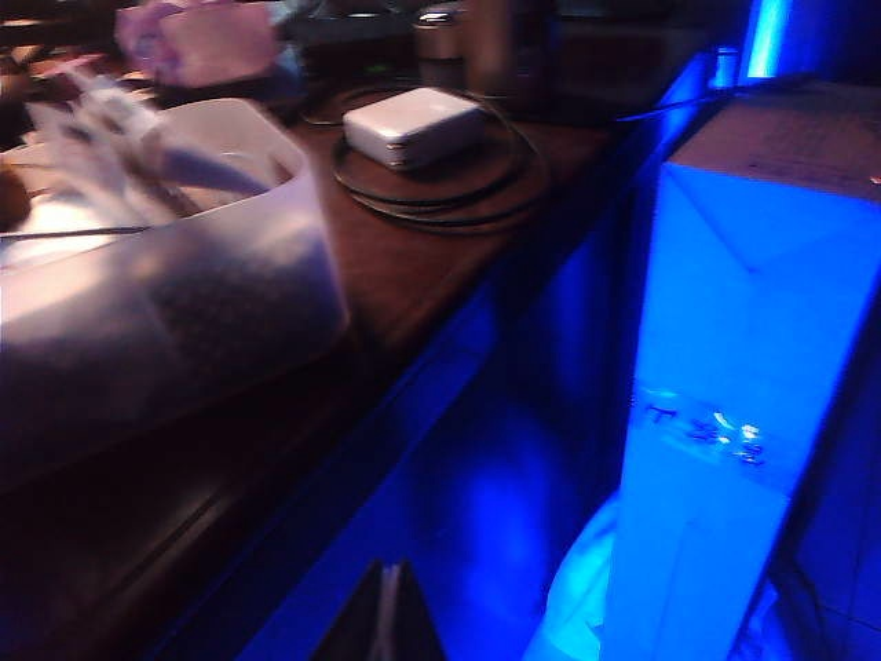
forward gap from fingertips along the gripper's pointing direction to the white adapter at <410, 124>:
39.4cm
the box at <208, 276> horizontal offset from tool tip:
Left 8.9cm
the blue carton at <757, 346> left or right of hand:
Right
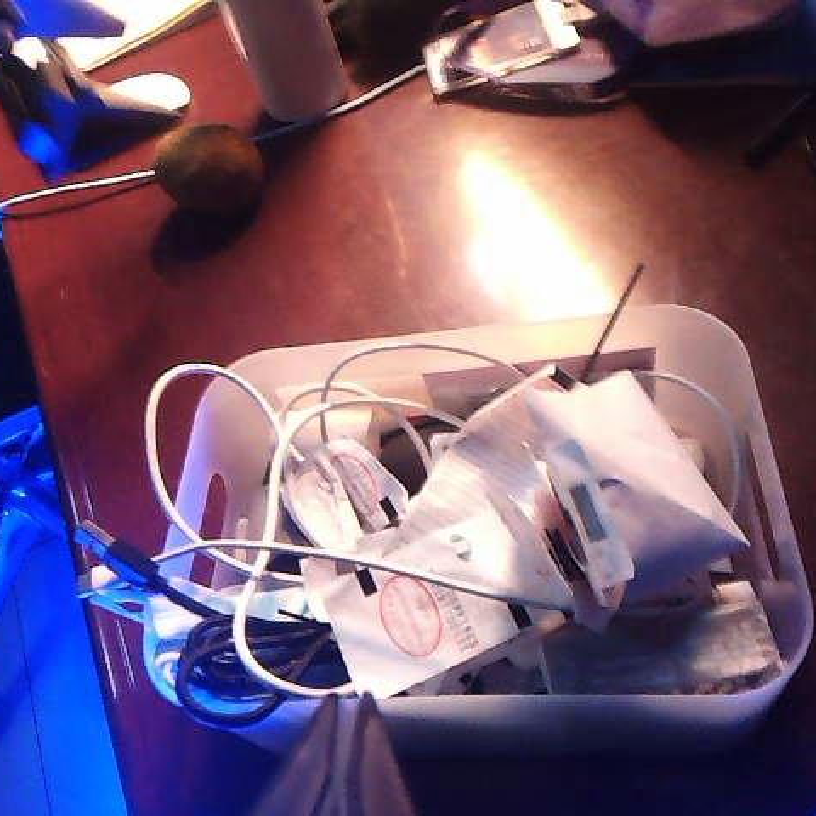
forward gap from fingertips along the gripper's pointing direction to the cluttered translucent box at <718, 356>:
20.7cm
the cluttered translucent box at <718, 356> horizontal offset from tool tip:
Right 12.0cm
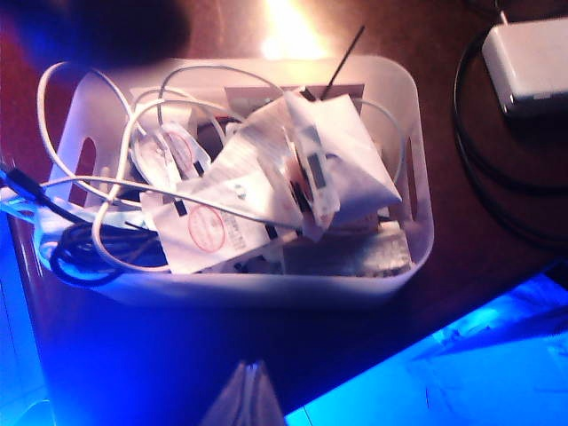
forward gap from fingertips along the gripper's pointing direction to the box at <390, 284>:
10.6cm
the white adapter at <528, 67> horizontal offset from tool tip:
Right 19.6cm
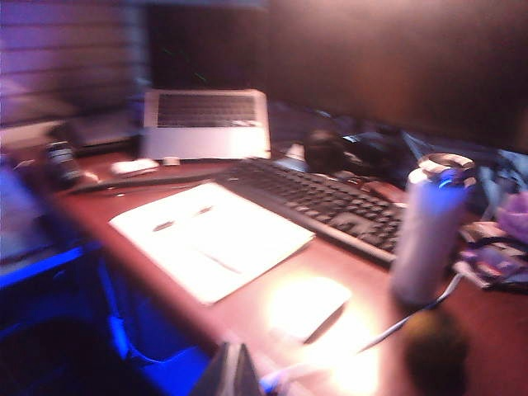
forward gap from fingertips along the gripper's pointing direction to the dim kiwi at <435, 351>:
21.2cm
the dim kiwi at <435, 351> horizontal offset from tool tip:
Right 18.3cm
